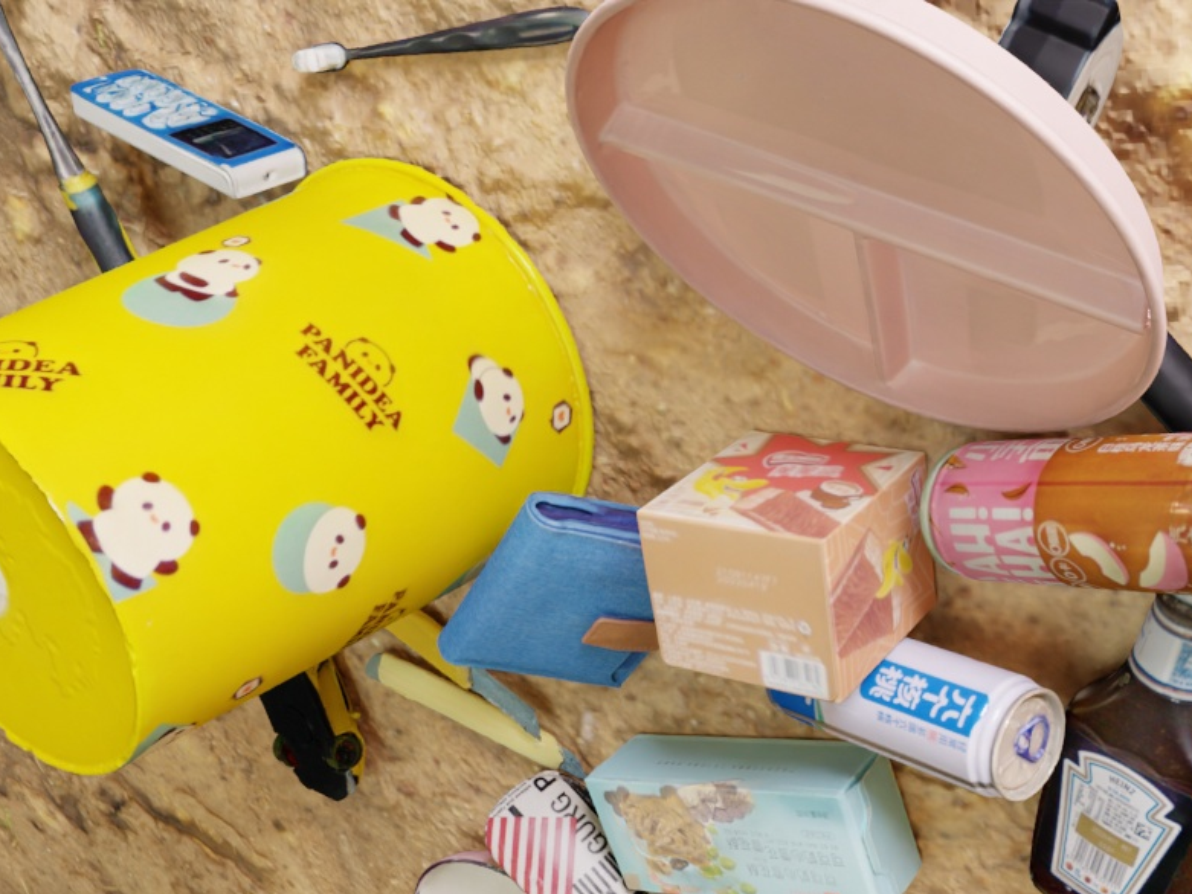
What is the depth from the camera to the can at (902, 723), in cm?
62.1
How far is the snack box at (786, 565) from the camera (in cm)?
61.1
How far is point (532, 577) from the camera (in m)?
0.683
